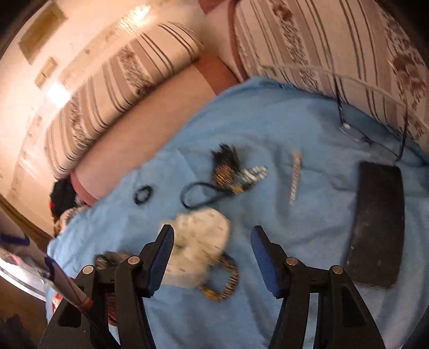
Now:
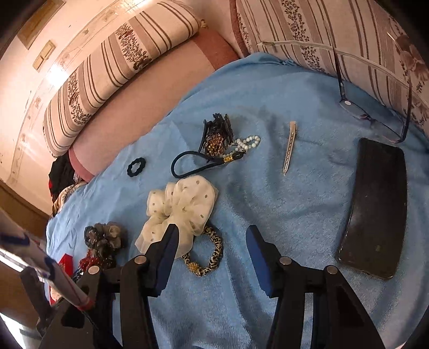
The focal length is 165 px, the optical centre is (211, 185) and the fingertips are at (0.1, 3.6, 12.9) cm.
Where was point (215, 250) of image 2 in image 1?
[230, 277]
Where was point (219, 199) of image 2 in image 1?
[232, 230]
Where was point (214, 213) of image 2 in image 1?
[229, 244]
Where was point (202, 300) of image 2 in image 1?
[219, 323]
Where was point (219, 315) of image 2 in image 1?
[237, 336]
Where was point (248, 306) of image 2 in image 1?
[264, 325]
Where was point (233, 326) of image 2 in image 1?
[251, 344]
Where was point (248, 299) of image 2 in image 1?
[263, 319]
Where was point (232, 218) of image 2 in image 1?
[246, 248]
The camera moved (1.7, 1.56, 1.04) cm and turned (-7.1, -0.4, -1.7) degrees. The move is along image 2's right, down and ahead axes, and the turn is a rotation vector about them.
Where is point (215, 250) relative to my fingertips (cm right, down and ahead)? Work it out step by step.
Match in image 1: (230, 277)
Lens distortion: too large to triangulate
Depth by eye: about 17.8 cm
Right of the camera: about 0.4 cm
Down from the camera: about 7.4 cm
From the fingertips = (right, down, depth) - fingertips = (0.4, 7.4, 17.8) - (0.1, 3.6, 12.9) = (0.3, 3.8, 4.9) cm
Between the fingers? no
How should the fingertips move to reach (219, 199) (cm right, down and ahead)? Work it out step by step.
Match in image 1: (232, 230)
Lens distortion: small
Corrected for the turn = (232, 230) rotated by (7.1, 0.4, 1.7) degrees = (232, 209)
Disparity in x = 232 - 219 = 13 px
Pixels from centre = 232 - 211 = 21 px
Depth = (focal length * move right - pixels from centre * move ahead) / disparity = (165 * 1.7 - 21 * 1.04) / 13 = (280.5 - 21.84) / 13 = 258.66 / 13 = 19.9 cm
Right of the camera = (x - centre x) * depth / focal length = (219 - 211) * 19.9 / 165 = 1.0 cm
Down from the camera = (y - centre y) * depth / focal length = (199 - 185) * 19.9 / 165 = 1.7 cm
From the fingertips = (right, down, depth) - fingertips = (1.0, 1.7, 19.9) - (0.1, 3.6, 12.9) = (0.9, -1.9, 7.0) cm
Between the fingers? no
